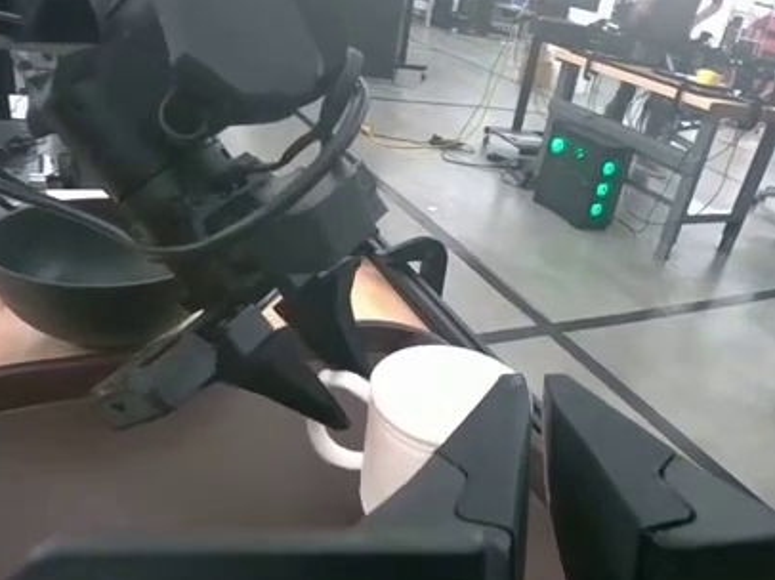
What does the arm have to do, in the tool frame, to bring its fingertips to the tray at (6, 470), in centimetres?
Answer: Move the gripper 26.8 cm left, 14.5 cm down and 18.5 cm forward.
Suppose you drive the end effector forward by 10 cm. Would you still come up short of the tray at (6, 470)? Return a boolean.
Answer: True
